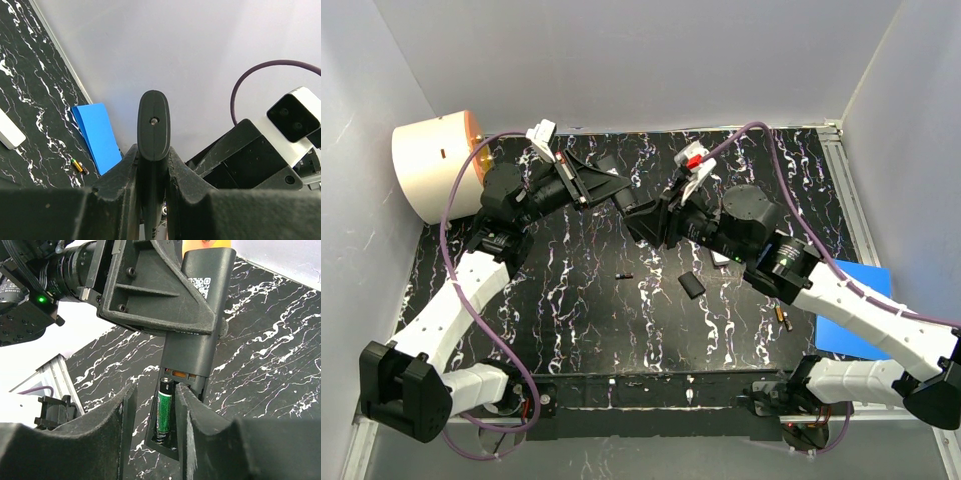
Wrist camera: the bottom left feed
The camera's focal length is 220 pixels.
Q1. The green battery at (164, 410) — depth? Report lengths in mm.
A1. 149 mm, roughly.

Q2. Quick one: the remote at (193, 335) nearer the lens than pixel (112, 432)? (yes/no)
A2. no

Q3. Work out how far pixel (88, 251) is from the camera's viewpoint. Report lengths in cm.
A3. Looks like 19.6 cm.

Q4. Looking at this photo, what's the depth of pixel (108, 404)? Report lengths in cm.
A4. Around 10.6 cm.

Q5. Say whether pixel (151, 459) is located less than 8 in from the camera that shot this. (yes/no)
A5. no

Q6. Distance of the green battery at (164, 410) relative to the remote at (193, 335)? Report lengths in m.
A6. Somewhere around 0.055 m.

